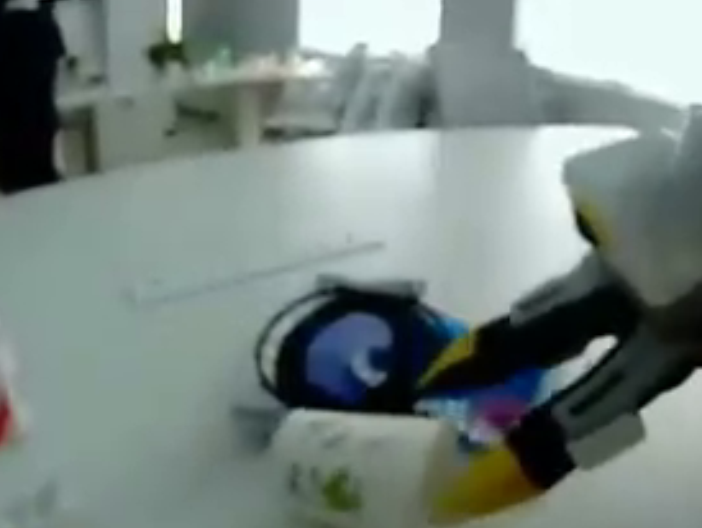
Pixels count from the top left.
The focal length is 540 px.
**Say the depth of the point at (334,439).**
Roughly 0.25 meters

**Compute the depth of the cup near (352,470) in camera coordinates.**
Roughly 0.23 meters

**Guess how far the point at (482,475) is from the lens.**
Roughly 0.21 meters

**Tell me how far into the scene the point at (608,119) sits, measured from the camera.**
Roughly 2.36 meters

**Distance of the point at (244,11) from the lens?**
Roughly 5.05 meters

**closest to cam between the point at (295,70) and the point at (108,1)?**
The point at (295,70)

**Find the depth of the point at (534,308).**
Roughly 0.26 meters

